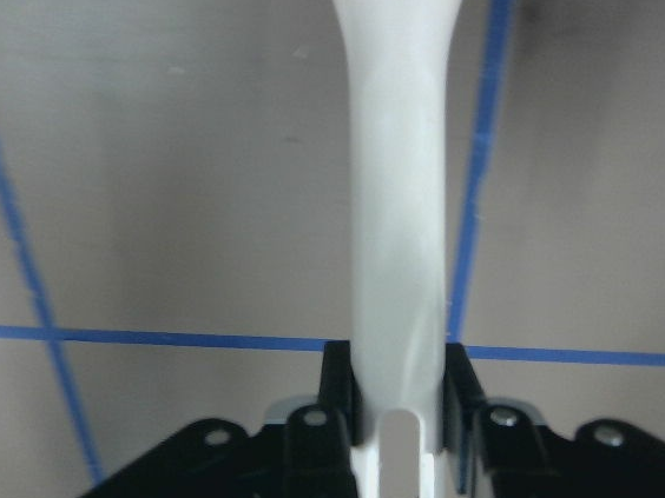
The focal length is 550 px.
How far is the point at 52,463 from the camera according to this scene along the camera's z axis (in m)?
0.484

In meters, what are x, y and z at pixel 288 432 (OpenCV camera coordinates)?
(-0.008, 0.035, 0.106)

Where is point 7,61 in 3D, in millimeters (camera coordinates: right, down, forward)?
(-174, -101, 301)

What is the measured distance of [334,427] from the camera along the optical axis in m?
0.107

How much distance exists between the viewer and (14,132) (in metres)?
0.322

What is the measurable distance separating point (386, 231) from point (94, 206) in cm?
26.2

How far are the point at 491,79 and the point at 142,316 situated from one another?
27.2 cm

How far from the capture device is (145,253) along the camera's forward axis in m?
0.357

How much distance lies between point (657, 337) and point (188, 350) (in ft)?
1.033

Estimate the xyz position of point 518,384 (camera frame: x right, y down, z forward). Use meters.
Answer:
(0.129, 0.094, 0.379)

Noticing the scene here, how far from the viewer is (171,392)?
0.421 metres

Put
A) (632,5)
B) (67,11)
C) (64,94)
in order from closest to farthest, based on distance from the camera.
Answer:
(632,5) → (67,11) → (64,94)

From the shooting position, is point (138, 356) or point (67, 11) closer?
point (67, 11)

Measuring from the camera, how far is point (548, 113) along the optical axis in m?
0.280

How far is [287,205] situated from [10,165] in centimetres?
16.7

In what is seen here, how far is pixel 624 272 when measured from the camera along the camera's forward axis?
1.063 feet

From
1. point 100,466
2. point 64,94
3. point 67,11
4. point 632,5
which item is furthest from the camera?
point 100,466

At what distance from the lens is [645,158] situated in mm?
286

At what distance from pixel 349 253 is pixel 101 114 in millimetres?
161

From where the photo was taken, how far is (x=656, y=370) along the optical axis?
360 mm

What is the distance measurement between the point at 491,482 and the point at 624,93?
24.6 centimetres

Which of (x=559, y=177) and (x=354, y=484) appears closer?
(x=354, y=484)

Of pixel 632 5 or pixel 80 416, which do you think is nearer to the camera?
pixel 632 5
